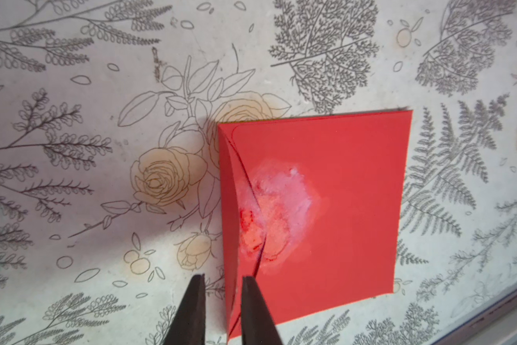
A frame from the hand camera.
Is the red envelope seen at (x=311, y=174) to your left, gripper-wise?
no
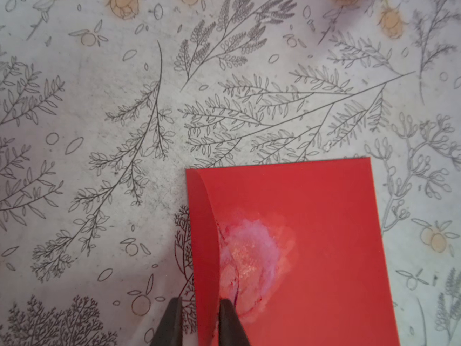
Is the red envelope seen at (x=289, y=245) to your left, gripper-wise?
no
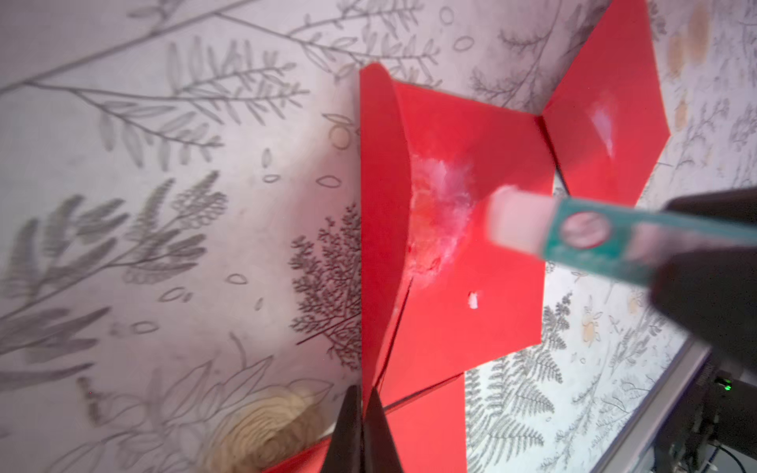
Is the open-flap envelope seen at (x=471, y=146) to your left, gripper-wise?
no
